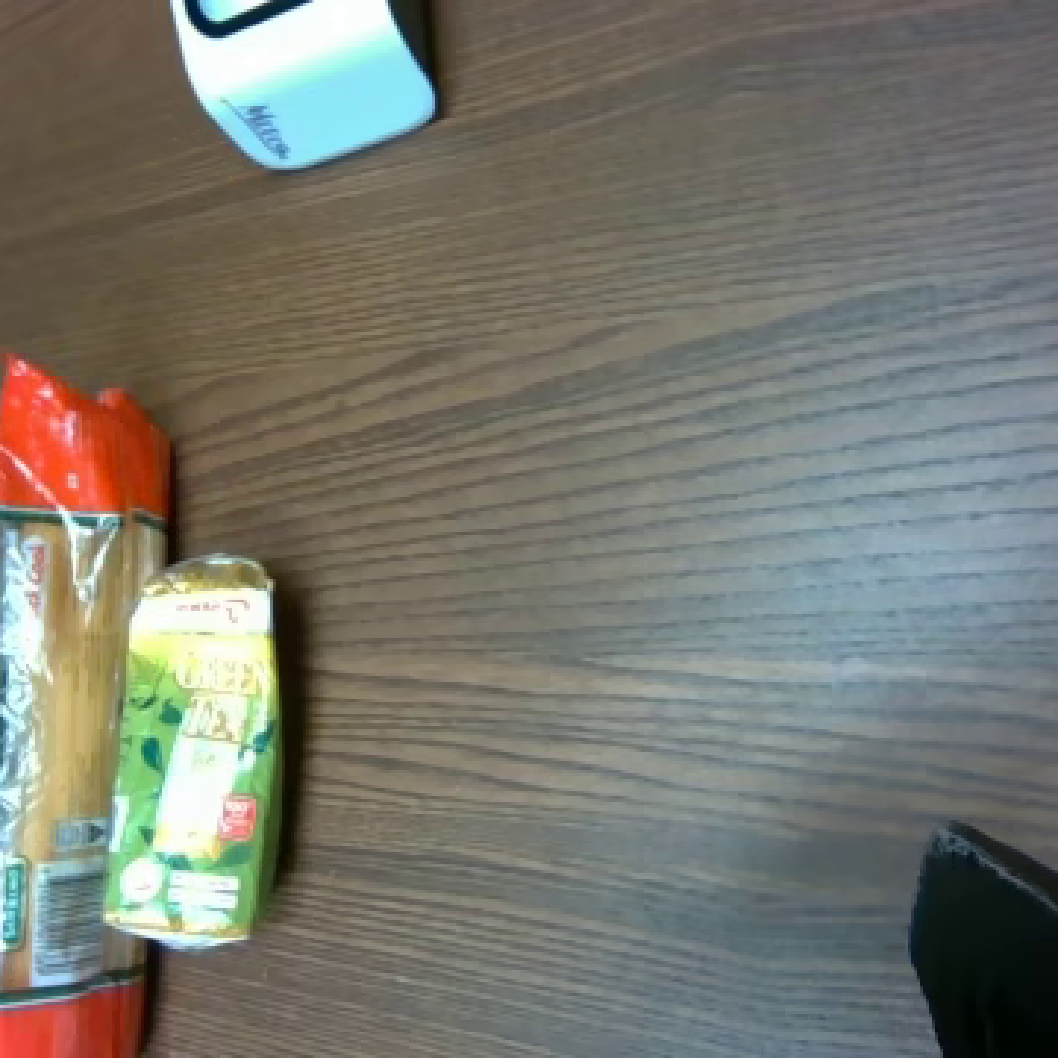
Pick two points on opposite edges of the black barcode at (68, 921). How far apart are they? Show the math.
Real span ~ 4.2 cm
Opposite edges: (66, 983), (70, 866)
Span in the image = sqrt((70 - 66)**2 + (983 - 866)**2) = 117 px
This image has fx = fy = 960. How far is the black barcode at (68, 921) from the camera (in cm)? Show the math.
Depth = focal length * real span / span in the image = 960 * 4.2 / 117 = 34.5 cm
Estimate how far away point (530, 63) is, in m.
0.378
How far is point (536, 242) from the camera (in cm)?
36.5
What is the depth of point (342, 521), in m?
0.383
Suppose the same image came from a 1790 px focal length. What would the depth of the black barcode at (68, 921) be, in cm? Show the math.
Depth = focal length * real span / span in the image = 1790 * 4.2 / 117 = 64.3 cm
